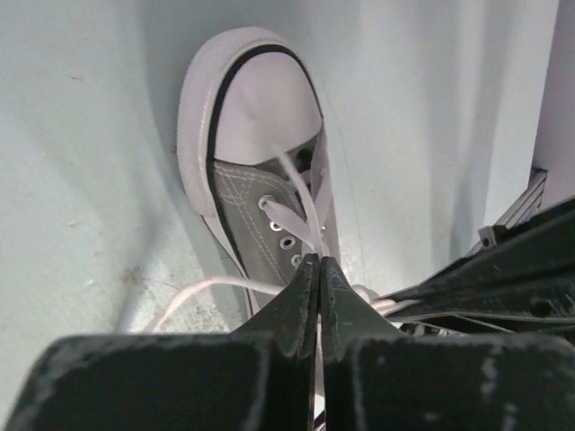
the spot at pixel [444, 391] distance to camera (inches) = 1.2
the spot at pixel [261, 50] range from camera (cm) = 17.7
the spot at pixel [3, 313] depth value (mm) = 182
